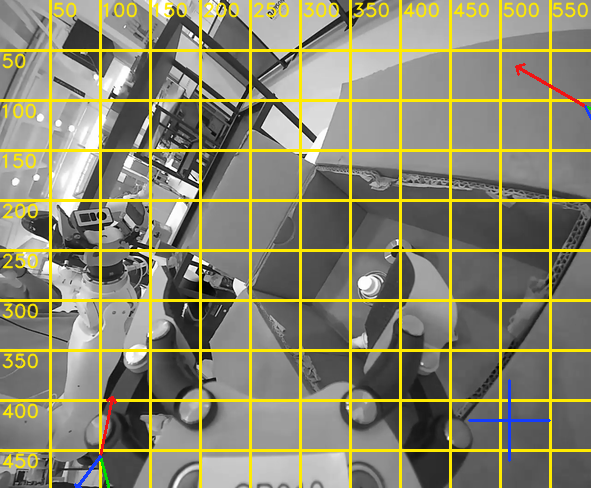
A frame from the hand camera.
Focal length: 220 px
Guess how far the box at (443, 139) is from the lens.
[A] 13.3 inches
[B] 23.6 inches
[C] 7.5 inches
[C] 7.5 inches
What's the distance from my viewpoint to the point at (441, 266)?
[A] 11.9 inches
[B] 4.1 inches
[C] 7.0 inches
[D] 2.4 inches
[A] 11.9 inches
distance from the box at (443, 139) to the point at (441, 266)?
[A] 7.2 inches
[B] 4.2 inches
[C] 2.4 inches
[A] 7.2 inches
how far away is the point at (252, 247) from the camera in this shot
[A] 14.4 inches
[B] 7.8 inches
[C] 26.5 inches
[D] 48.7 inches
[A] 14.4 inches
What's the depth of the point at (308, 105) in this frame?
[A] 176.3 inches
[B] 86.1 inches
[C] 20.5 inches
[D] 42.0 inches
[B] 86.1 inches
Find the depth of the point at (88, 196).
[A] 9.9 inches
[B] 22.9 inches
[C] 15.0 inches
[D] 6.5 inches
[B] 22.9 inches
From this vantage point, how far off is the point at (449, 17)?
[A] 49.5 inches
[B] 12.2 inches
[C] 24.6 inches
[A] 49.5 inches
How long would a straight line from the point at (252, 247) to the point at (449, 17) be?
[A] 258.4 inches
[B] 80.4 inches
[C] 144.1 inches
[B] 80.4 inches
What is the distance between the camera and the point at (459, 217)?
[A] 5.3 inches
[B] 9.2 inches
[B] 9.2 inches
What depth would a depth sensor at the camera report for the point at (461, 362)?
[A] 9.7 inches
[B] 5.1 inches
[A] 9.7 inches
